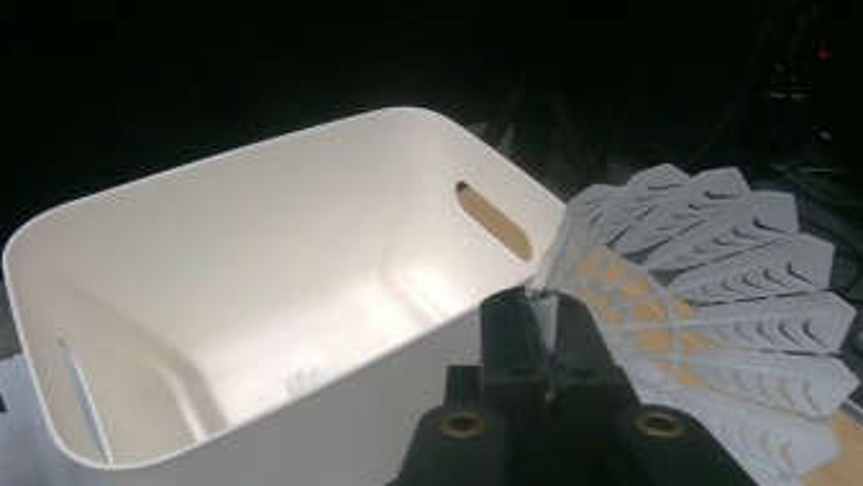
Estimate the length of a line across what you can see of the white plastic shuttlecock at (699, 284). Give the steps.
True size ~ 8.1 cm
Edges: (582, 194), (846, 397)
Apparent size = sqrt((846 - 582)**2 + (397 - 194)**2) = 333 px
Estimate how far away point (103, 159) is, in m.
1.10
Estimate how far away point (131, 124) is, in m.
1.09
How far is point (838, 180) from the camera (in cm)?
177.0
